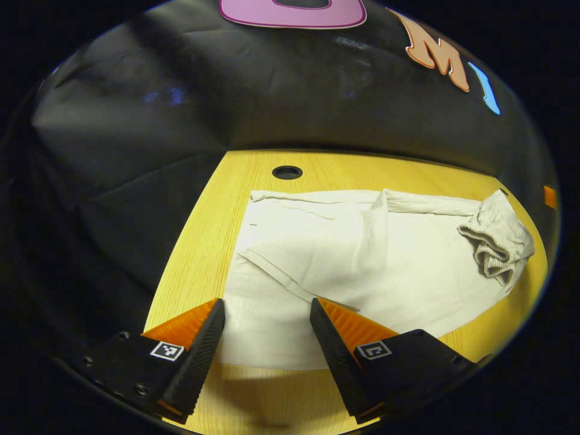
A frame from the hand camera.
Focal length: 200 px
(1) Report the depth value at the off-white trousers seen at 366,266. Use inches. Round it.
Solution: ~7 inches.
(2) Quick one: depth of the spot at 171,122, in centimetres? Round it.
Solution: ~29 centimetres.
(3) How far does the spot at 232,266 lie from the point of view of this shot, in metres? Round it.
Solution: ~0.18 metres.
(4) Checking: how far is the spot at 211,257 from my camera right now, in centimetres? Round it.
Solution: ~19 centimetres.
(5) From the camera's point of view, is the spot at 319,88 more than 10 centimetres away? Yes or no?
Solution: Yes.
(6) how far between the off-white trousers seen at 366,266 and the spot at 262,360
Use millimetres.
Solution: ~137 millimetres.
